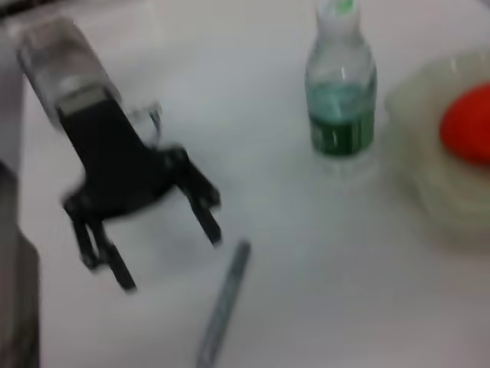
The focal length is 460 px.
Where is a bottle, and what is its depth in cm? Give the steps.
Position in the image: (341, 80)
Endpoints: (305, 78), (376, 78)
Size in pixels = 376 - 305 = 71 px
True size ≈ 5.6 cm
Depth = focal length × true size / size in pixels = 460 × 5.6 / 71 = 36.3 cm
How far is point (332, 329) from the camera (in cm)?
36.5
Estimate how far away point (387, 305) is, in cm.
36.9
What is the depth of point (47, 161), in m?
0.543
